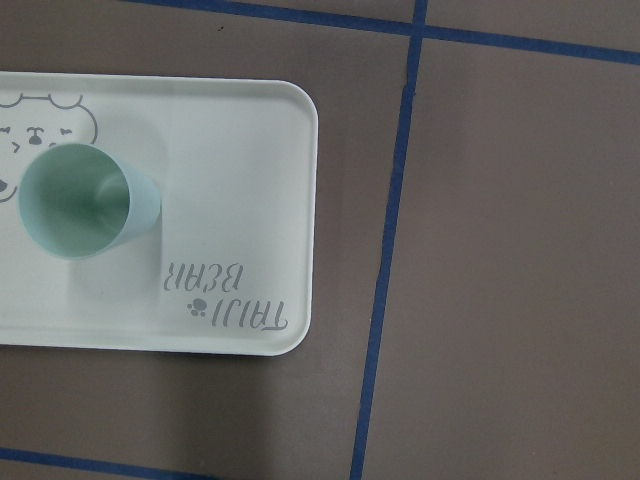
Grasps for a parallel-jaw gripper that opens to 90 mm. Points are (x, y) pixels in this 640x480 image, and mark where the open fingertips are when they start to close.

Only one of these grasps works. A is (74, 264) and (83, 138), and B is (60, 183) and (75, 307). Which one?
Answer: A

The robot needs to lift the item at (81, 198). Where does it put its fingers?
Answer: [[85, 265], [88, 138]]

